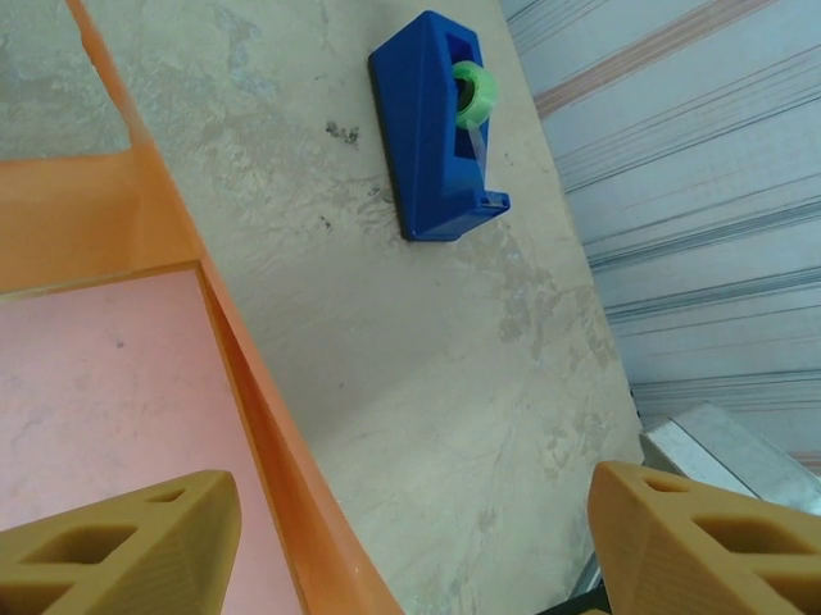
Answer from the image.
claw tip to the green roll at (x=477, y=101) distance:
321 millimeters
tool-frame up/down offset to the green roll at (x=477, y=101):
up: 46 millimeters
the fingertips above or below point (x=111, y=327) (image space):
below
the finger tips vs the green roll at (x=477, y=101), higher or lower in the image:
lower
